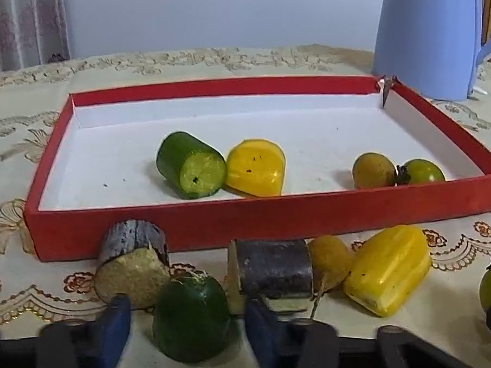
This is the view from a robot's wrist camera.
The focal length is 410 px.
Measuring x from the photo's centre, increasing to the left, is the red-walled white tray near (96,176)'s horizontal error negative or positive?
Positive
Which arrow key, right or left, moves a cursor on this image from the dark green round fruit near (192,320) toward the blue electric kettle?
Right
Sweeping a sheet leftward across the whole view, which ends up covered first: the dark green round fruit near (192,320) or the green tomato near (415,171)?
The green tomato
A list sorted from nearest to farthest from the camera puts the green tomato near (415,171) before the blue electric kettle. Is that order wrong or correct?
Correct
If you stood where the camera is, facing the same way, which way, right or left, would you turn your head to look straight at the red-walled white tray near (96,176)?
Left
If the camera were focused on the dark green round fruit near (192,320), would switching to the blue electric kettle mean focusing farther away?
Yes
